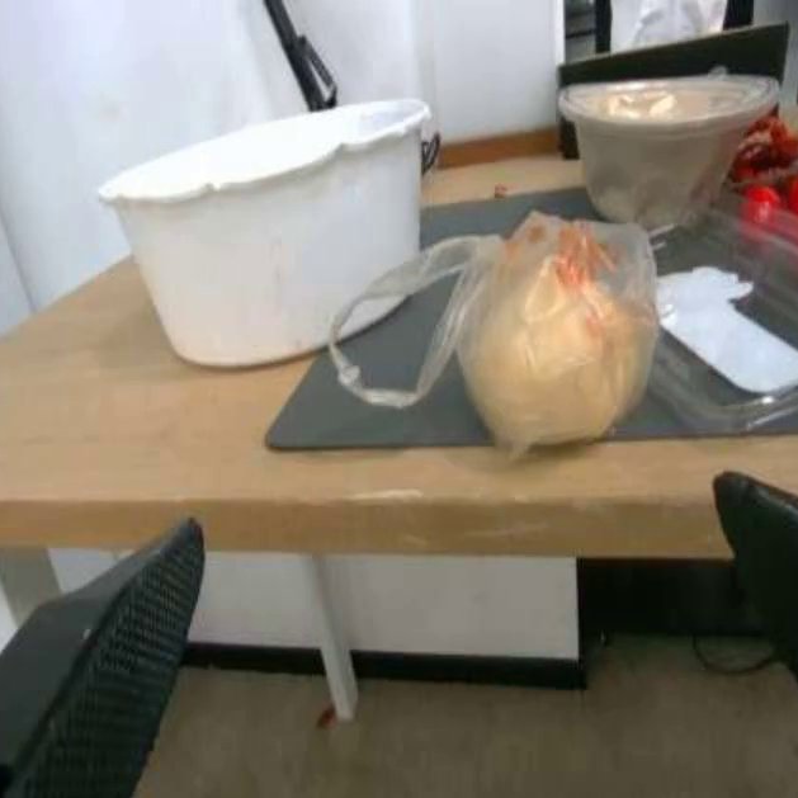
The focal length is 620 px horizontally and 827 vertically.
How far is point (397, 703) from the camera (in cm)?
111.3
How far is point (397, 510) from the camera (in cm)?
26.5
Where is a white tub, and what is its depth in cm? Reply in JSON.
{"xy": [258, 226], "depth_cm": 34.9}
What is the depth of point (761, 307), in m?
0.31
